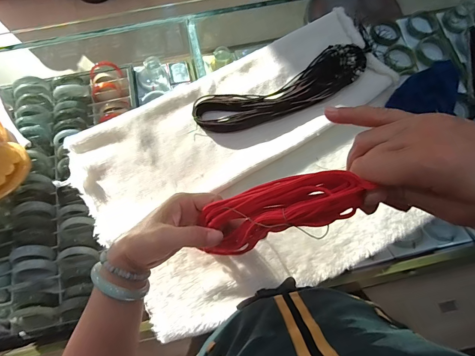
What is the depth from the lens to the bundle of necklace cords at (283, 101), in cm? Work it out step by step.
Edge pixels: (198, 124), (367, 57)
True span across the view ≈ 32.1 cm
Span in pixels = √((367 − 198)² + (124 − 57)²) = 182 px
Focal length ≈ 310 px
Depth = focal length × true span / span in pixels = 310 × 32.1 / 182 = 54.7 cm
